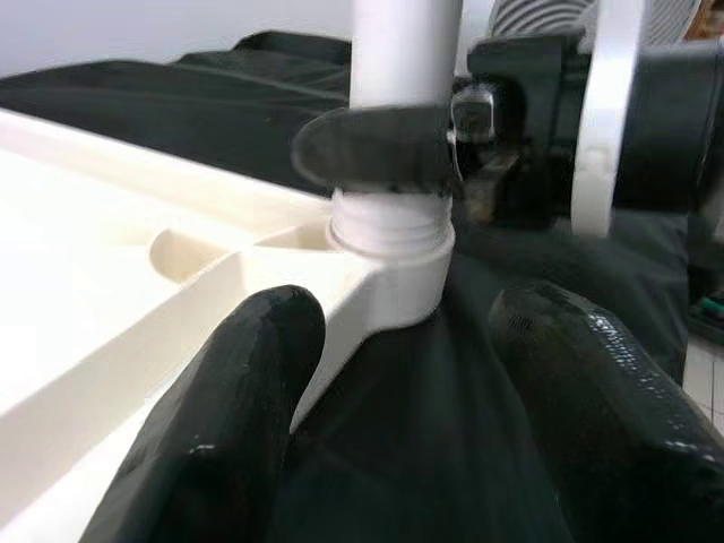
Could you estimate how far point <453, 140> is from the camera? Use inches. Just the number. 5.4
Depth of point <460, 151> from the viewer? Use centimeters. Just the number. 13.7
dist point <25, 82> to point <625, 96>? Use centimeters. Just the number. 56.3
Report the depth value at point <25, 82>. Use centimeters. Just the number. 46.4
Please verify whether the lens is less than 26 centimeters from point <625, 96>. Yes
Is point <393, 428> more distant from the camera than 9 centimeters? Yes
